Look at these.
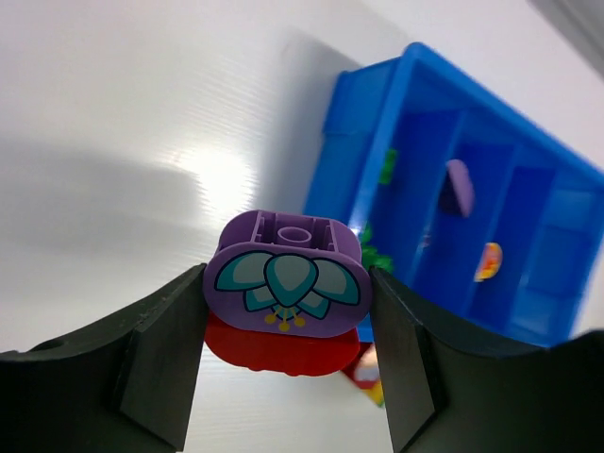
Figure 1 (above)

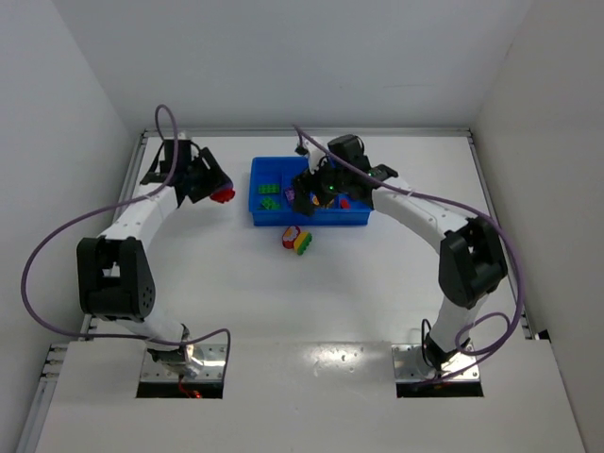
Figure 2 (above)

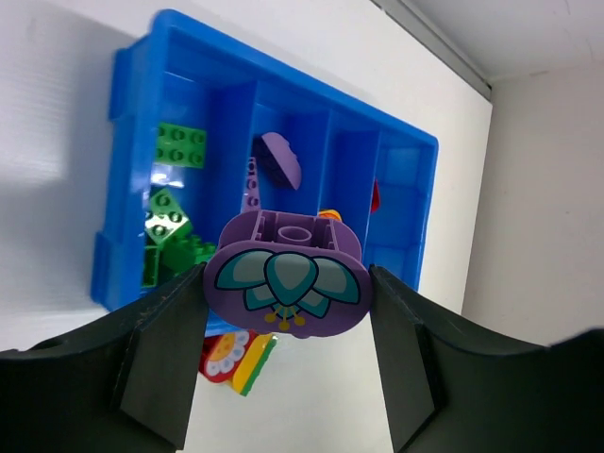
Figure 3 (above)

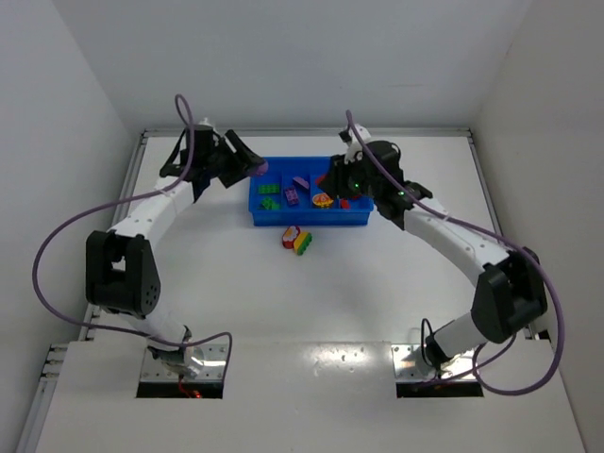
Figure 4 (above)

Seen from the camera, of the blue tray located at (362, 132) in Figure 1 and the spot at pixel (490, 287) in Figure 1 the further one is the spot at pixel (490, 287) in Figure 1.
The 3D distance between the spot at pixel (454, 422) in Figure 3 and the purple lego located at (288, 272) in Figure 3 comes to 0.07 m.
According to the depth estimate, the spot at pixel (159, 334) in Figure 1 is 0.09 m from the camera.
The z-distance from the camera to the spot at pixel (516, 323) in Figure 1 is 0.44 m.
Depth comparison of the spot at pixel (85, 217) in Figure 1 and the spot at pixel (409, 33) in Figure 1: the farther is the spot at pixel (409, 33) in Figure 1.
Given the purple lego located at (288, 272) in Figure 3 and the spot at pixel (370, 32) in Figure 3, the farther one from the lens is the spot at pixel (370, 32) in Figure 3.
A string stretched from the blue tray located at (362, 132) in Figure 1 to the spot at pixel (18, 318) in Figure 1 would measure 0.25 m.
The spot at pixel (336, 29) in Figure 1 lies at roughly 0.29 m from the camera.
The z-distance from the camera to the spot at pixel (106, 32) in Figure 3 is 0.26 m.
